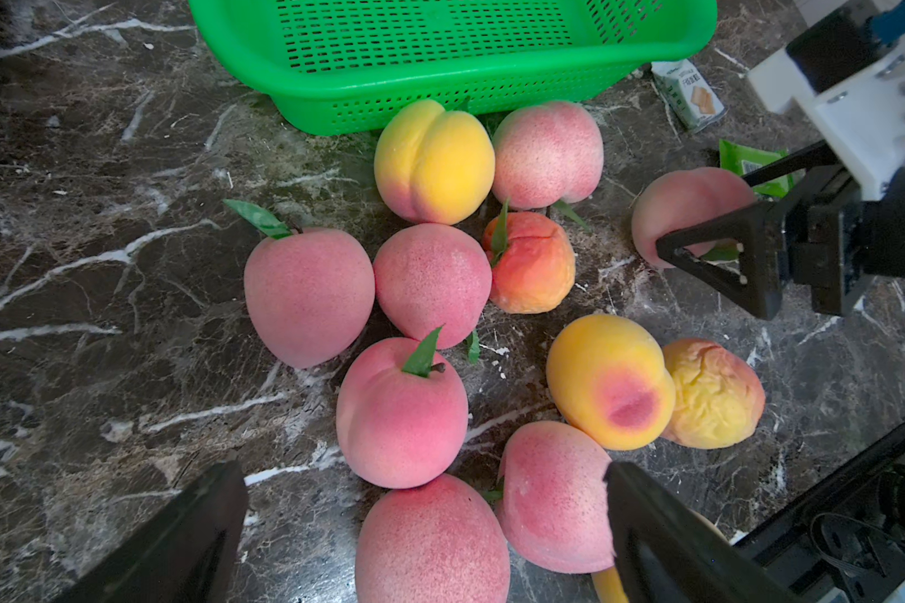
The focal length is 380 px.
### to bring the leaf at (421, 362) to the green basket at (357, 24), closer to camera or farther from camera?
farther

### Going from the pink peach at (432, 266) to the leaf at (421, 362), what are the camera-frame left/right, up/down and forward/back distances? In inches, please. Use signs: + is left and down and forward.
[+0.3, +2.0, -0.5]

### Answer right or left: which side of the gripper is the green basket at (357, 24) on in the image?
left

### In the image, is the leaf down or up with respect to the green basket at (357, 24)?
down

